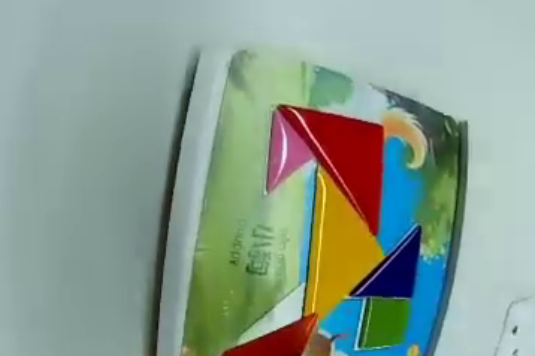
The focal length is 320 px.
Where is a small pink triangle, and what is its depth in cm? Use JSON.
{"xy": [290, 154], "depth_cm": 15.1}
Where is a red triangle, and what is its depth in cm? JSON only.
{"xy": [347, 144], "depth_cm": 15.7}
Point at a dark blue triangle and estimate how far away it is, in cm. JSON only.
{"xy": [390, 278], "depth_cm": 16.3}
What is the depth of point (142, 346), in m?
0.165
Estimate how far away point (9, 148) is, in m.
0.143
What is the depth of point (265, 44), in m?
0.168
